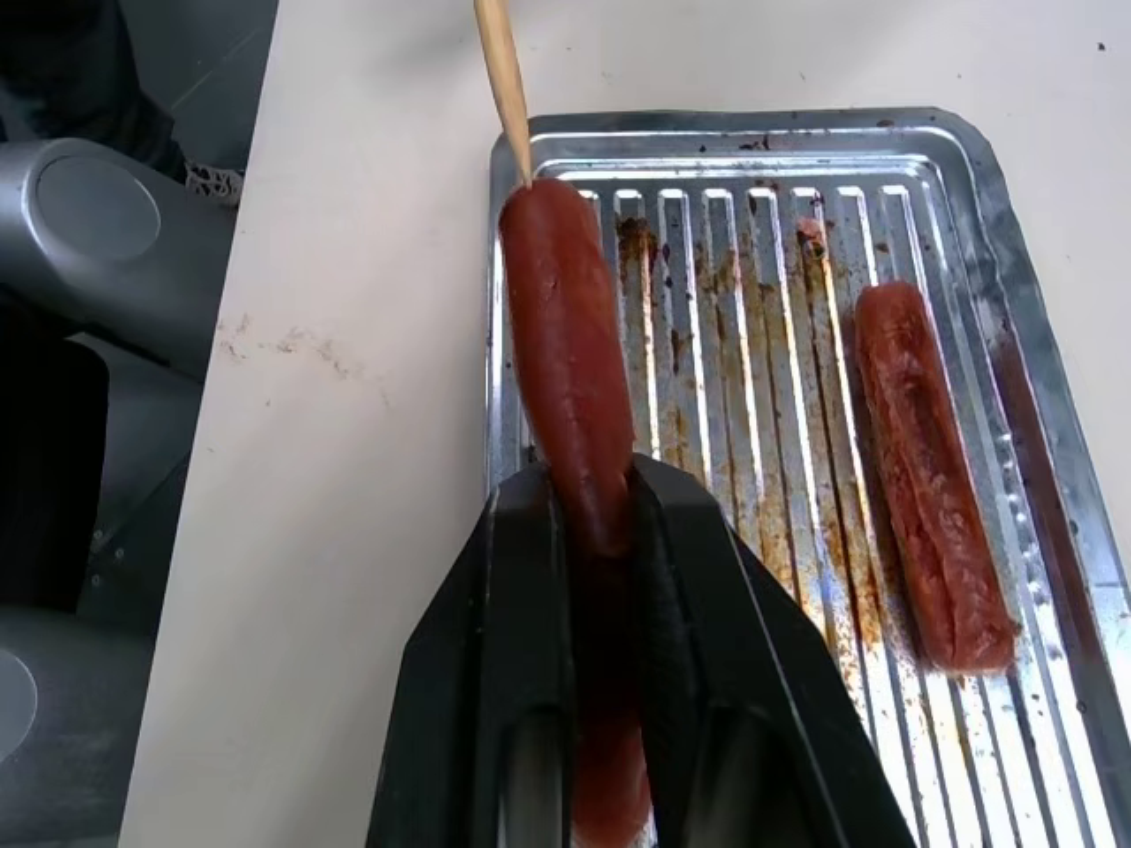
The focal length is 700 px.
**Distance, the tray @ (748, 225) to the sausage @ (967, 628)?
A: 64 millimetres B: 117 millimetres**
B

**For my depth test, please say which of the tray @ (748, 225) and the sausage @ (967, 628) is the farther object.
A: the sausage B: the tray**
B

